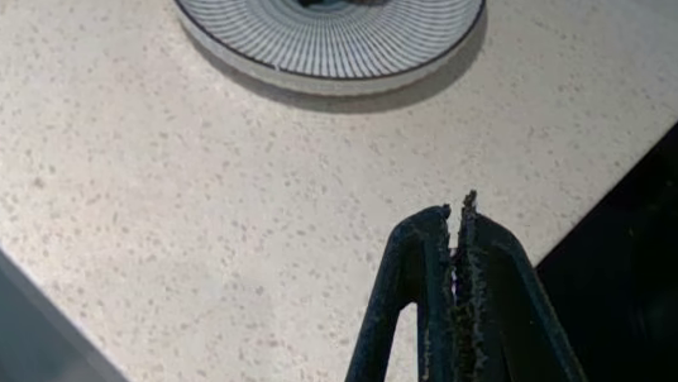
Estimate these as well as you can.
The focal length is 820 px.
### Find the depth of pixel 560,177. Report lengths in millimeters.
430 millimeters

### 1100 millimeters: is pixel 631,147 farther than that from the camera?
nope

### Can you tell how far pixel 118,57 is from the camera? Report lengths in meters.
0.443 meters

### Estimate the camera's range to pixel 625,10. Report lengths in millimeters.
507 millimeters

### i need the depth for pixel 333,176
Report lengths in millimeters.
414 millimeters

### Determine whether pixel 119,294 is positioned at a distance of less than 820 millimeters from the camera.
yep

